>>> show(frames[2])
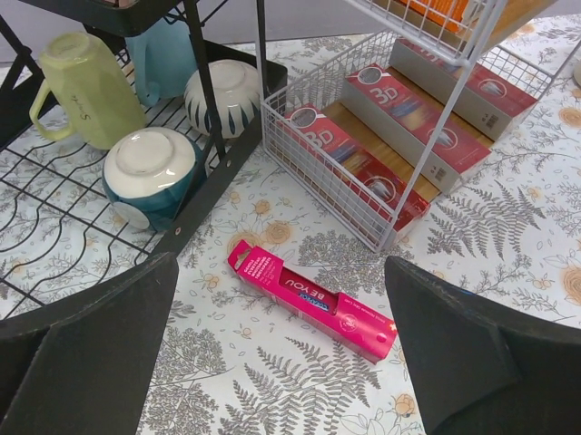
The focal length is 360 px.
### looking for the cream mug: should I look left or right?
left

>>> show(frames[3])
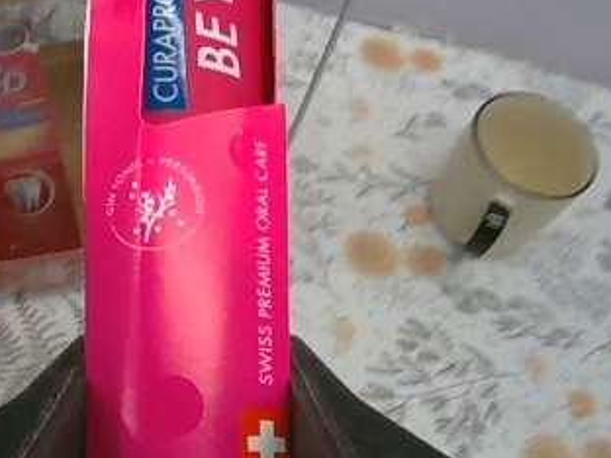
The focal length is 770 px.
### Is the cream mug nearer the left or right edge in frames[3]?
right

